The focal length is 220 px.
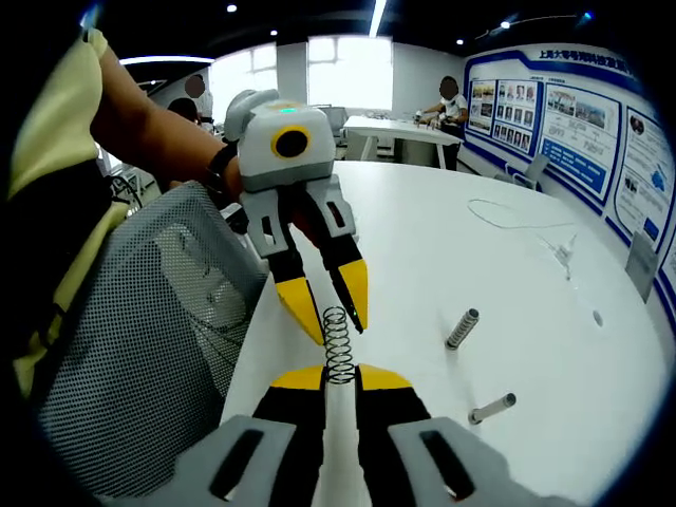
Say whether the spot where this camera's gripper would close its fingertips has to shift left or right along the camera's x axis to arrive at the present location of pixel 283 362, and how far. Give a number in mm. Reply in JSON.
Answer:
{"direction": "left", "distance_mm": 62}

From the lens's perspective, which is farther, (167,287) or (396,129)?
(396,129)

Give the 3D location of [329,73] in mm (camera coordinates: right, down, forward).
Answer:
(-252, -3710, 3201)

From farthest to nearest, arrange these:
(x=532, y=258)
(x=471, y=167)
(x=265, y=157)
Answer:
(x=471, y=167) → (x=532, y=258) → (x=265, y=157)

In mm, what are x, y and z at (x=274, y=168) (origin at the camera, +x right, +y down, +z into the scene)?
(-49, -68, 146)

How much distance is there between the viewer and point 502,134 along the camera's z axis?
2.285 meters

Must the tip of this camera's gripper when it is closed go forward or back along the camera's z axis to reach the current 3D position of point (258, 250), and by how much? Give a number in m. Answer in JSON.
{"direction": "forward", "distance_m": 0.023}

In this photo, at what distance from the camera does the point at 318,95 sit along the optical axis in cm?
352.3

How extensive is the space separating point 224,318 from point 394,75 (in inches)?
189.40

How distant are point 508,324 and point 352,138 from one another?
111.70 inches

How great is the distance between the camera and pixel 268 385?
0.181 m

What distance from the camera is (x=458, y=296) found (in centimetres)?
26.5

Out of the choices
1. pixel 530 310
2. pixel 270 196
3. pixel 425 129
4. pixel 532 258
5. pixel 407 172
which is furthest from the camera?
pixel 425 129

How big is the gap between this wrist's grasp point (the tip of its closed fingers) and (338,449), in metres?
0.093

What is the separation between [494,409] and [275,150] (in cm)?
25.5

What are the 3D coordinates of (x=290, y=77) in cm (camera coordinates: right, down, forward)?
(-103.0, -374.9, 327.7)

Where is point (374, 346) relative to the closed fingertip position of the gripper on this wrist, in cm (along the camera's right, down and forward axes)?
(2.9, 2.5, 9.0)

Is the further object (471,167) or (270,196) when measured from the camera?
(471,167)

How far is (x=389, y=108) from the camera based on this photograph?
140.14 inches

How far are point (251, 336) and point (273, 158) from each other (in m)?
0.183

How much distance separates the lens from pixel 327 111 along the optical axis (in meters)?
2.770

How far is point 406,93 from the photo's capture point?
3.304 metres

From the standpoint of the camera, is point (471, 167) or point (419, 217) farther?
point (471, 167)

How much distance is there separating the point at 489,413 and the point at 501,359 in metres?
0.090

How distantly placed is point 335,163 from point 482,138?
3.724 m

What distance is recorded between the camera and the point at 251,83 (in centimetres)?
328.1

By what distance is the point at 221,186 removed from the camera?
0.728 ft
